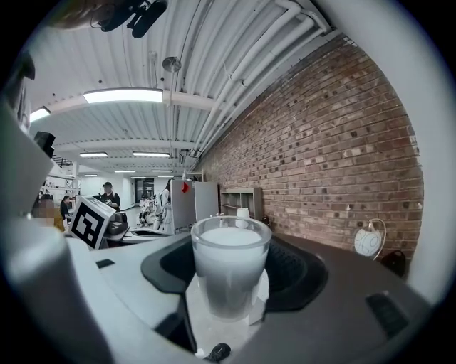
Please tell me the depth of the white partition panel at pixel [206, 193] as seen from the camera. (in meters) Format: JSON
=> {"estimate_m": 2.150}
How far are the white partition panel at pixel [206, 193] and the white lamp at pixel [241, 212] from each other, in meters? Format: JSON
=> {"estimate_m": 1.218}
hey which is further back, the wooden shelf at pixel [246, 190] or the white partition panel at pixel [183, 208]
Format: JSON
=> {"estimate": "white partition panel"}
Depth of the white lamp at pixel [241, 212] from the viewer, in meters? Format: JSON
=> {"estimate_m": 1.100}
